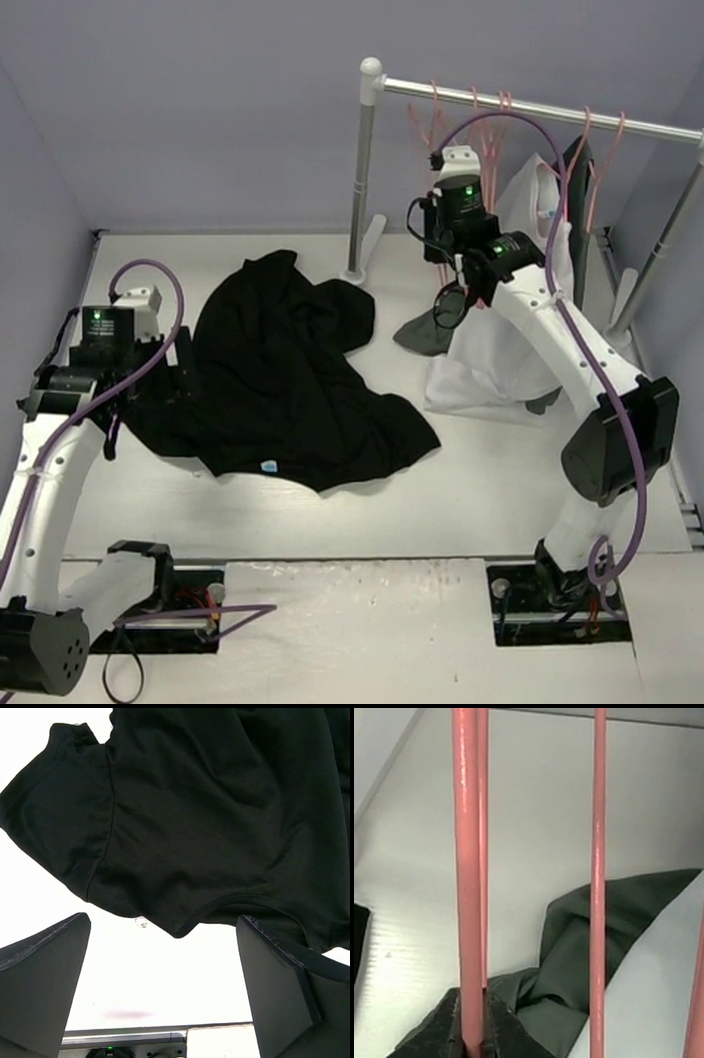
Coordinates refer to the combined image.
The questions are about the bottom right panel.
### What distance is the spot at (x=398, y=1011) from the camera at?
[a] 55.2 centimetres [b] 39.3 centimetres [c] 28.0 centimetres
[b] 39.3 centimetres

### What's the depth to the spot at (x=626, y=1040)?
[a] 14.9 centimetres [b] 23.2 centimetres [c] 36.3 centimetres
[c] 36.3 centimetres

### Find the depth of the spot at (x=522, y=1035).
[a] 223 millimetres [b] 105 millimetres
[b] 105 millimetres

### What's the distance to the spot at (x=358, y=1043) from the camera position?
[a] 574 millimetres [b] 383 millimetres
[b] 383 millimetres

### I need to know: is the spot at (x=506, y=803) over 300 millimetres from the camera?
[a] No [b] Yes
[b] Yes

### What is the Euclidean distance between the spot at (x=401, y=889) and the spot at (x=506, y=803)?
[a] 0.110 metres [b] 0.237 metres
[a] 0.110 metres

